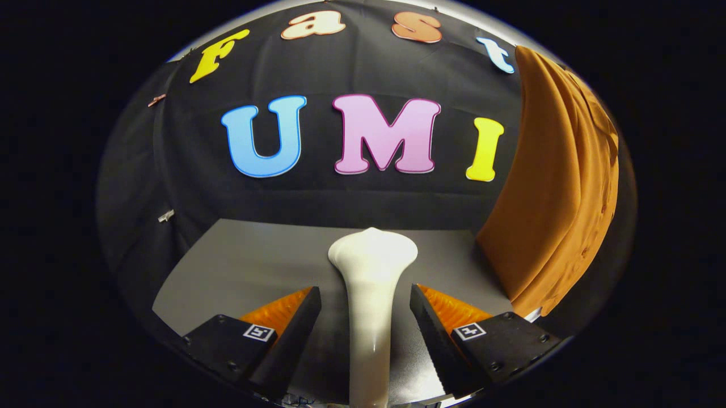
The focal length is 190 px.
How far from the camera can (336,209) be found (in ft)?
2.338

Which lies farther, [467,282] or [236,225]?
[236,225]

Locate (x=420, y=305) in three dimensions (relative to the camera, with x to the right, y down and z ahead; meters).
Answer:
(0.038, 0.078, 0.114)

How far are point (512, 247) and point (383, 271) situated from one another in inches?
6.53

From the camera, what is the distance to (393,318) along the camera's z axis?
0.553ft

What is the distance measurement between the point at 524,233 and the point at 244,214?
0.874m

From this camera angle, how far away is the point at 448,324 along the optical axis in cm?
7.9

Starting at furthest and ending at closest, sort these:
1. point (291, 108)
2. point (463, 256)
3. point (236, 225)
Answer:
point (291, 108) > point (236, 225) > point (463, 256)

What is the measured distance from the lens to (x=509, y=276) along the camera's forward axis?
17.4cm

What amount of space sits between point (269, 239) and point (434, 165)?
2.013ft

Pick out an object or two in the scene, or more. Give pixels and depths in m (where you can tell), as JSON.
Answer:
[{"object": "grey matte tabletop", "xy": [249, 266], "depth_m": 0.220}, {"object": "orange-brown draped fabric garment", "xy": [558, 187]}]

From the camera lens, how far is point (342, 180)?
648 mm

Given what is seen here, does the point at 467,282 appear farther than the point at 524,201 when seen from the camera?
Yes

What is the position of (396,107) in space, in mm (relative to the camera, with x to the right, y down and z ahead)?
(97, -394, 519)

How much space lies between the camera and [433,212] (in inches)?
30.21

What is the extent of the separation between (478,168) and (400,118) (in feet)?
1.350

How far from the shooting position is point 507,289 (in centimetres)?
17.2

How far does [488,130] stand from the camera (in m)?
0.573
